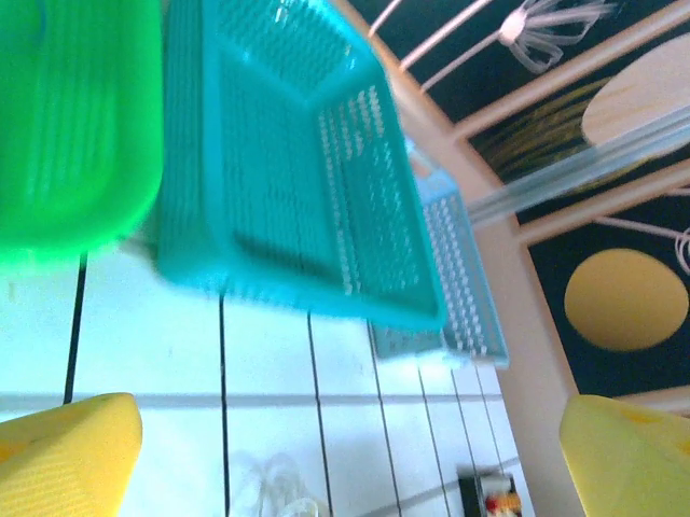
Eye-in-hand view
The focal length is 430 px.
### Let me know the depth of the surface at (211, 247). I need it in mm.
About 203 mm from the camera.

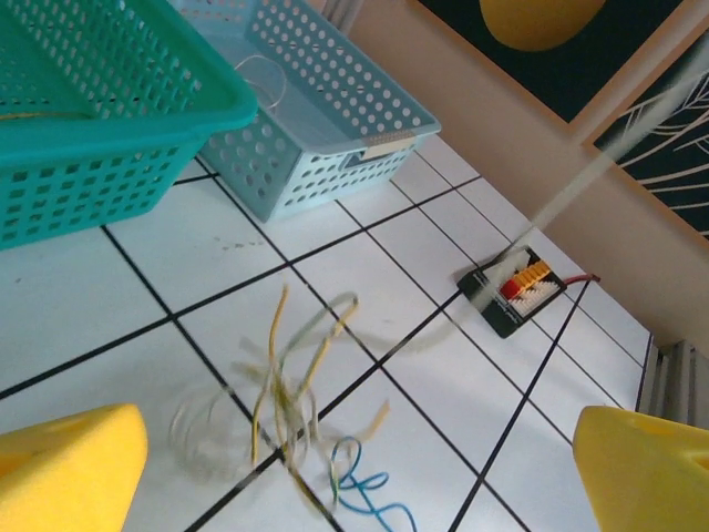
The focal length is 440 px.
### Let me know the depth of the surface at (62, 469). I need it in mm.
About 69 mm from the camera.

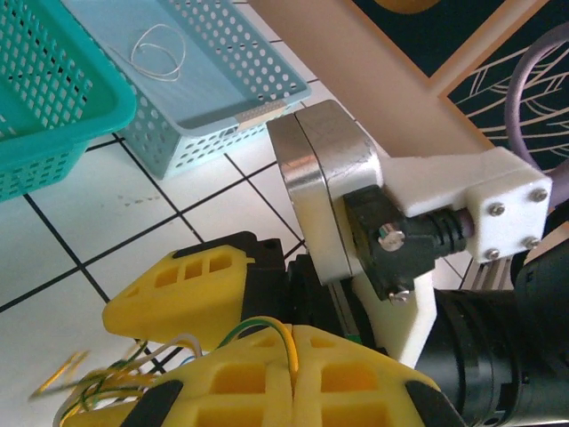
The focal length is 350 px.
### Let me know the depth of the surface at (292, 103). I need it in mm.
About 395 mm from the camera.

